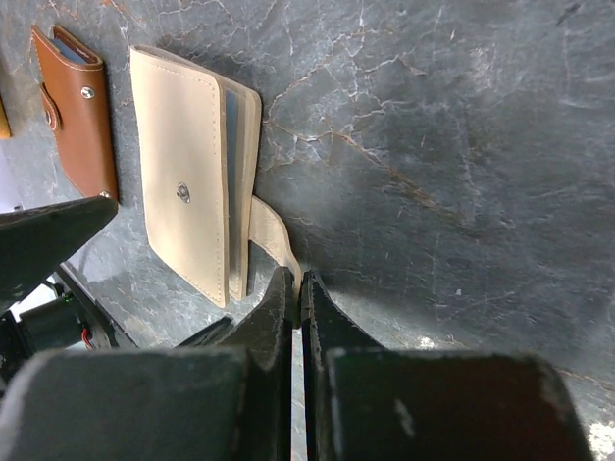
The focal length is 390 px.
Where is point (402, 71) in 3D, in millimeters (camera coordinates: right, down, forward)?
(25, -41, 100)

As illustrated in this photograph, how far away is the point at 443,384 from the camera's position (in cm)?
3.2

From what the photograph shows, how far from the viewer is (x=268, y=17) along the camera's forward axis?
0.12 meters

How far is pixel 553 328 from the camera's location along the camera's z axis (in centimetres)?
9.5

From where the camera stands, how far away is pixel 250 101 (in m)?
0.14

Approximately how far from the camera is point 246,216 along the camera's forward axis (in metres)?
0.16

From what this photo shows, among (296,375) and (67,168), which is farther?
(67,168)

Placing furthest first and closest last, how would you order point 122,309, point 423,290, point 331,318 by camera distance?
point 122,309 > point 423,290 > point 331,318

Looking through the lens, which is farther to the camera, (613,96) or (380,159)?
(380,159)

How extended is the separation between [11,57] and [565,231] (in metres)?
0.46

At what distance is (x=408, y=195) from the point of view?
111 millimetres

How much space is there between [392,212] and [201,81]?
0.266 ft

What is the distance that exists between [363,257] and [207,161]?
0.07 meters

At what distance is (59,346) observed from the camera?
0.46 metres

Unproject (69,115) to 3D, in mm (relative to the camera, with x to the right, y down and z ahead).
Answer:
(-153, -74, 244)

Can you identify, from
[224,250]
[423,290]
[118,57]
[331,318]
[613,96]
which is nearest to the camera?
[613,96]

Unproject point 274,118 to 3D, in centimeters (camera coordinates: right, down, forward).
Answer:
(-1.2, -4.0, 13.8)

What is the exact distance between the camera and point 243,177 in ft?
0.50

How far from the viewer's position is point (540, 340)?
0.10m

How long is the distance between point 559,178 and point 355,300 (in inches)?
3.05

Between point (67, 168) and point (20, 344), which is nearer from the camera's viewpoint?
point (67, 168)

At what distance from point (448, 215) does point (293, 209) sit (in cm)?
6.1

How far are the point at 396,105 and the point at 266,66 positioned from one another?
53mm
